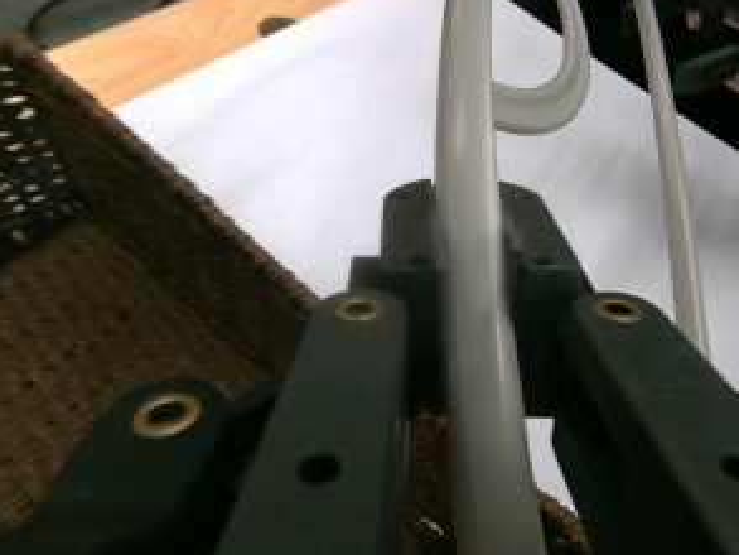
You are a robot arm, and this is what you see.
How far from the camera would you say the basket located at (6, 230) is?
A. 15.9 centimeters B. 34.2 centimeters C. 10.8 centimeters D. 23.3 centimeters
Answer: B. 34.2 centimeters
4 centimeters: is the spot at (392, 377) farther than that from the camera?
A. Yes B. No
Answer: A. Yes
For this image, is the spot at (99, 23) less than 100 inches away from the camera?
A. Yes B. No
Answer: A. Yes
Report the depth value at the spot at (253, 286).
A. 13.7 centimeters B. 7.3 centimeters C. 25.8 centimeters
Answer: C. 25.8 centimeters
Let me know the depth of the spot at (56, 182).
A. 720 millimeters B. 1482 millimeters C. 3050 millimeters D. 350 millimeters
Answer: D. 350 millimeters
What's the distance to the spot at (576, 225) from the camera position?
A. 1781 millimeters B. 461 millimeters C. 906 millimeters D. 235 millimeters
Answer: B. 461 millimeters
